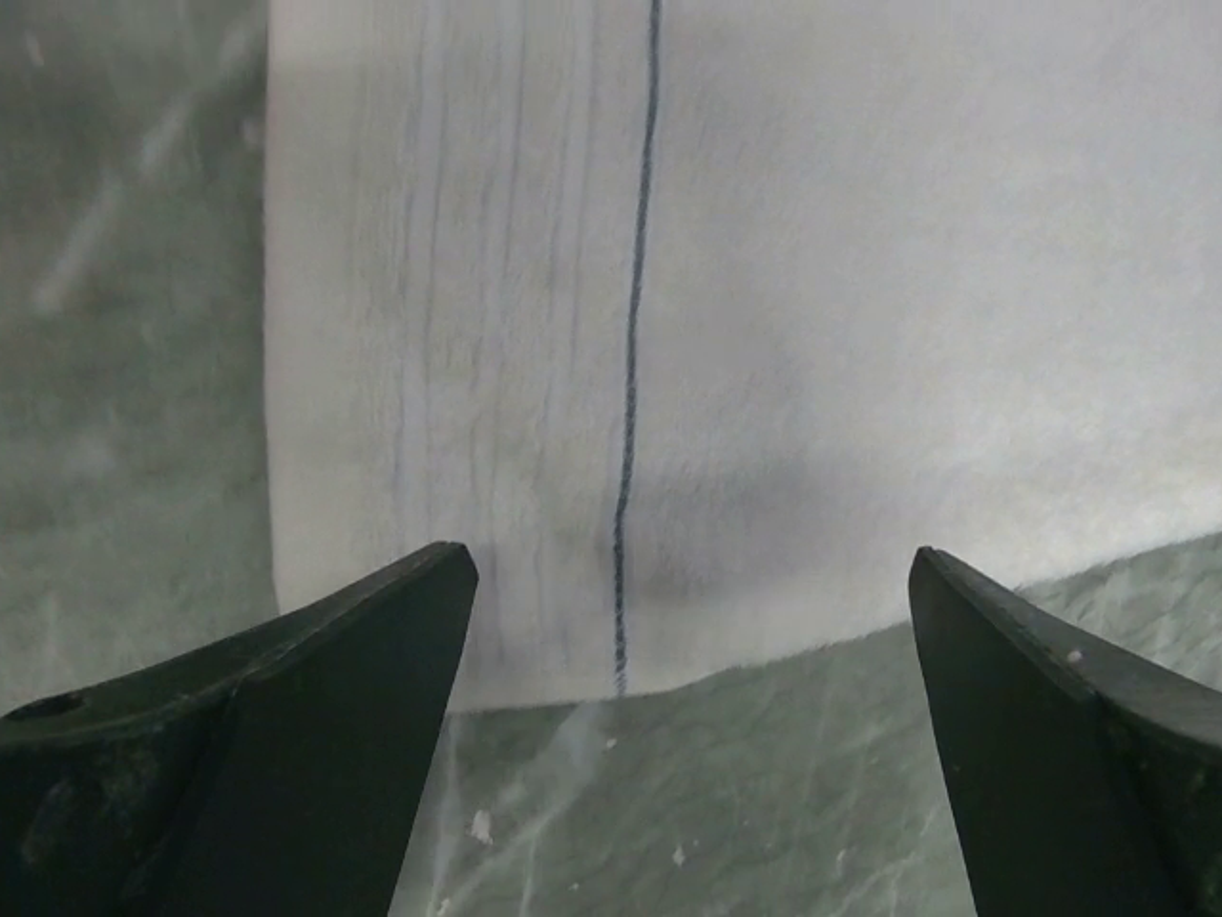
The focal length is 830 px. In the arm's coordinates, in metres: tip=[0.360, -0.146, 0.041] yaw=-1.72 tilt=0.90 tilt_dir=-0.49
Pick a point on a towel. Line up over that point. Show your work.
Towel: at (776, 291)
Spot straight below the gripper: (627, 531)
Gap right in the image ≈ 0.035 m
Gap up in the image ≈ 0.055 m
Image right, in the arm's axes = (cos(yaw), sin(yaw)) = (cos(-1.72), sin(-1.72)) = (-0.149, -0.989)
Image up, in the arm's axes = (-sin(yaw), cos(yaw)) = (0.989, -0.149)
Move = gap right × image right + gap up × image up = 0.035 × (-0.149, -0.989) + 0.055 × (0.989, -0.149) = (0.049, -0.043) m
Target = tip + move = (0.360, -0.146) + (0.049, -0.043) = (0.409, -0.189) m
Length of the move = √(0.049² + (-0.043)²) = 0.065 m
Already lined up (within 0.02 m)? 0.065 ≥ 0.02, so no
